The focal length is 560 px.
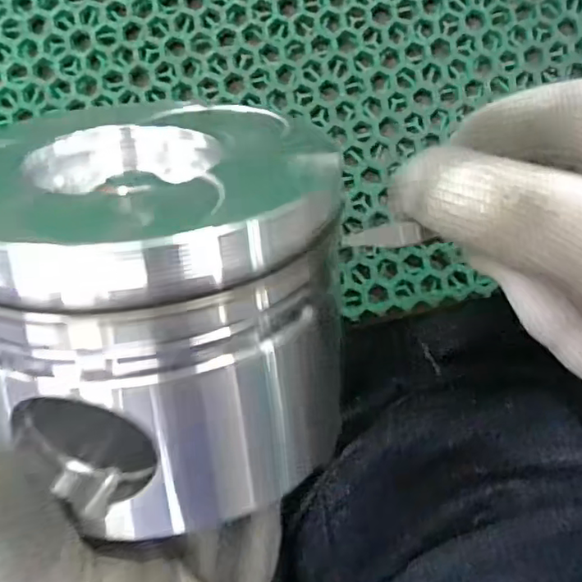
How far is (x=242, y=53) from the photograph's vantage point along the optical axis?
0.249m

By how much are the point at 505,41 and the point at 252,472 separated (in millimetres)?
206

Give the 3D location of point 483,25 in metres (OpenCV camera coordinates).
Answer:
(0.087, -0.121, 0.235)

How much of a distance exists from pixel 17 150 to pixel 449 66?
0.180m

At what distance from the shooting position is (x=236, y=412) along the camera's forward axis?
16.2 centimetres

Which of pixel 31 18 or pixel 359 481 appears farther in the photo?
pixel 359 481

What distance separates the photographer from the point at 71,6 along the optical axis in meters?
0.256

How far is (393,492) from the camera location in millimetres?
328

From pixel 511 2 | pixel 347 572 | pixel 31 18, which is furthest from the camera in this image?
pixel 347 572

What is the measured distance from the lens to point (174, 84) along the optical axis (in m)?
0.253

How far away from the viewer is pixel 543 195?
0.103 meters

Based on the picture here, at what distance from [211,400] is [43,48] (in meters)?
0.194

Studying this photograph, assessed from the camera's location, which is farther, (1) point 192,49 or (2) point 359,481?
(2) point 359,481

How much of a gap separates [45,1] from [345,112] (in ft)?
0.472

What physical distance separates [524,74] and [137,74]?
0.176m

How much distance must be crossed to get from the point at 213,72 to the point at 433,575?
9.73 inches

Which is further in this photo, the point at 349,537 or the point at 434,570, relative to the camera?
the point at 349,537

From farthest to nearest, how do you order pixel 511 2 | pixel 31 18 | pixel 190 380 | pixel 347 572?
pixel 347 572
pixel 31 18
pixel 511 2
pixel 190 380

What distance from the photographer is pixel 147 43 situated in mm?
254

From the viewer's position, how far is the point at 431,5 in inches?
9.33

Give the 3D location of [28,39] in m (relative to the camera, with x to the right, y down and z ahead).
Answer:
(-0.116, -0.114, 0.259)

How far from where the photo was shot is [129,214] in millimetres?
111

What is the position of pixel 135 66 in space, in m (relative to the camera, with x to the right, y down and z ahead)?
(-0.069, -0.102, 0.255)
